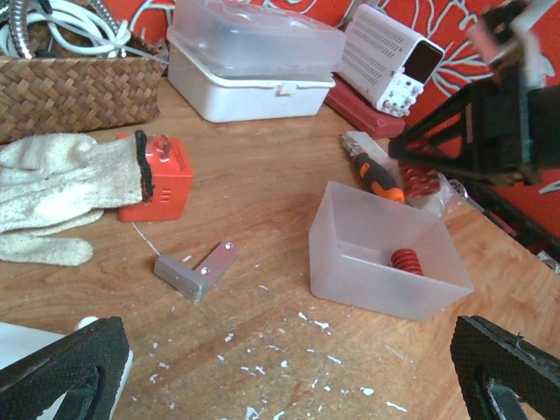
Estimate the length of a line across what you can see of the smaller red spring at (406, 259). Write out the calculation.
Real span ~ 3.2 cm
Edge pixels: (391, 255), (420, 263)
Span in the image = sqrt((420 - 391)**2 + (263 - 255)**2) = 30 px
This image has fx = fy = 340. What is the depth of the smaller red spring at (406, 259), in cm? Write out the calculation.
Depth = focal length * real span / span in the image = 340 * 3.2 / 30 = 36.3 cm
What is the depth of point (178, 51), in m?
0.50
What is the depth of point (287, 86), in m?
0.53
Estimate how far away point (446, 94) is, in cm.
69.6
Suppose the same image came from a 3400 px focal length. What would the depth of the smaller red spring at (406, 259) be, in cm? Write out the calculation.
Depth = focal length * real span / span in the image = 3400 * 3.2 / 30 = 362.7 cm
